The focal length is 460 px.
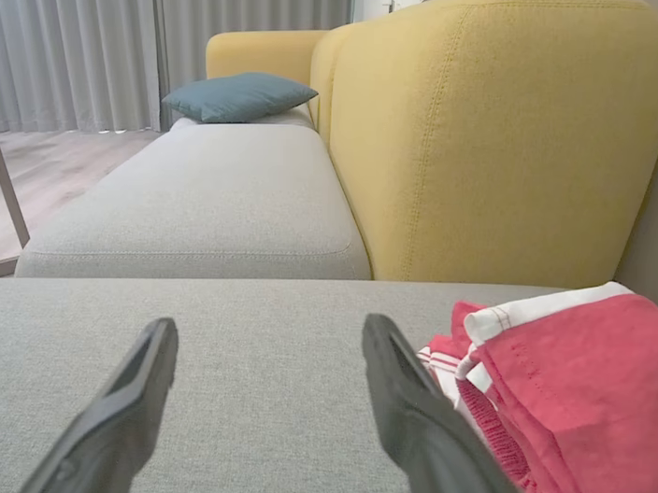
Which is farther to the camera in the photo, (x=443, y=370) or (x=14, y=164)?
(x=14, y=164)

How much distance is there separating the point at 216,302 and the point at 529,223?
408mm

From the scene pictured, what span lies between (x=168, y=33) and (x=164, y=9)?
155 millimetres

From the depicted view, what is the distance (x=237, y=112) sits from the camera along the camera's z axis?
66.48 inches

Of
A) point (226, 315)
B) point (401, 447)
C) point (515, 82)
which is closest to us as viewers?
point (401, 447)

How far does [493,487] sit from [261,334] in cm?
33.2

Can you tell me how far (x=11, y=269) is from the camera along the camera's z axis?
126.1 cm

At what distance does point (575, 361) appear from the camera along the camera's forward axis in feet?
0.824

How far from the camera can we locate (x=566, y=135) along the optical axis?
1.902 ft

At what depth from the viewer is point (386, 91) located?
734 mm

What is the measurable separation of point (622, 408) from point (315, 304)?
26.6 centimetres

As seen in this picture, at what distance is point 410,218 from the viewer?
0.638 meters

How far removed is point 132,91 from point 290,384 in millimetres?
3824

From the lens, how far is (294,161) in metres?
1.098

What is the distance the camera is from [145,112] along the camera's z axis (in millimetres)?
3646

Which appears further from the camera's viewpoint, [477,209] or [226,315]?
[477,209]

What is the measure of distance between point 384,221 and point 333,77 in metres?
1.103

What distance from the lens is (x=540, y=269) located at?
2.126 feet

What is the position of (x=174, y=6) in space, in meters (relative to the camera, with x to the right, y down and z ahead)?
(-1.137, -1.765, 3.412)

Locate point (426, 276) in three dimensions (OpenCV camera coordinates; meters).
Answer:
(0.131, 0.043, 0.651)

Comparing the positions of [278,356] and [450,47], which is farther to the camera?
[450,47]

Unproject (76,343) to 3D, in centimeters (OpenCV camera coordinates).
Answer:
(-21.1, 8.0, 35.5)

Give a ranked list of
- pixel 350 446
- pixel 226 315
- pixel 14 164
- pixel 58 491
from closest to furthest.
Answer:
pixel 58 491
pixel 350 446
pixel 226 315
pixel 14 164
